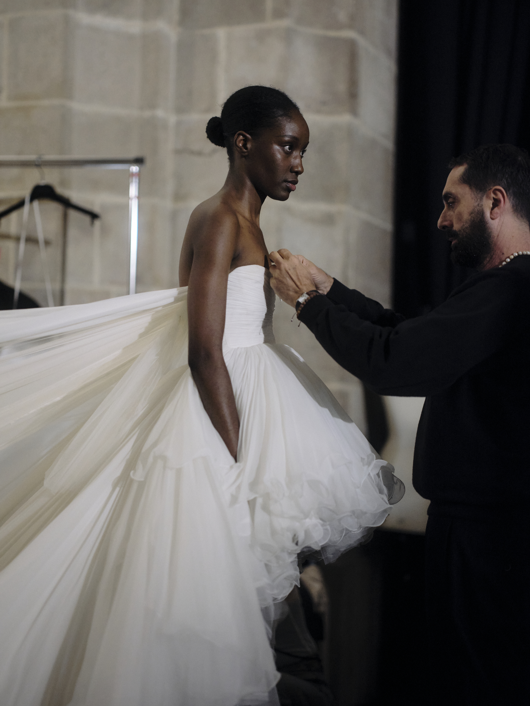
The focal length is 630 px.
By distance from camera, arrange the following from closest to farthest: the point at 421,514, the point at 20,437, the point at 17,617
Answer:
1. the point at 17,617
2. the point at 20,437
3. the point at 421,514

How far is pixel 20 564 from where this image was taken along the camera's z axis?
50.7 inches

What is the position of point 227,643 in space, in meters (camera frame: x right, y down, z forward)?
(-0.07, 0.55, 1.18)

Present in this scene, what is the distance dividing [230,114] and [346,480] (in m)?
0.94

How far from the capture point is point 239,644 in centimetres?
119

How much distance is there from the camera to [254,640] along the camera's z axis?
1202 mm

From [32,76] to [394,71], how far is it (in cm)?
183

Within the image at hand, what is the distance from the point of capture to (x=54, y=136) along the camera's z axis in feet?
9.82

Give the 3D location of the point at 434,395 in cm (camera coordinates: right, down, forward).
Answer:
(44, 11, 162)

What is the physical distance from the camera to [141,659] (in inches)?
45.9

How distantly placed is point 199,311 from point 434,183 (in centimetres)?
219

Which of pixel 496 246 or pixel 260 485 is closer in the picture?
pixel 260 485

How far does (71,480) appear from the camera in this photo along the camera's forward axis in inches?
55.4

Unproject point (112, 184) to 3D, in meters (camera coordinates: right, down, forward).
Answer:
(-0.74, -0.82, 3.05)

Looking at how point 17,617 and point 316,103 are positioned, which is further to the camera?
point 316,103

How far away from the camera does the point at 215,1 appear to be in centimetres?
302

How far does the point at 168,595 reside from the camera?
1.19m

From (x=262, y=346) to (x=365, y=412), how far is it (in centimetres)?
156

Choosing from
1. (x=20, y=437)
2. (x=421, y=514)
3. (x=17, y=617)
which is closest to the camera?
(x=17, y=617)

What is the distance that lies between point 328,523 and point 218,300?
1.78 ft

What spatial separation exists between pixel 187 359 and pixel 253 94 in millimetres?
668

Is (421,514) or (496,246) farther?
(421,514)

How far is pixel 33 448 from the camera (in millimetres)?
1547
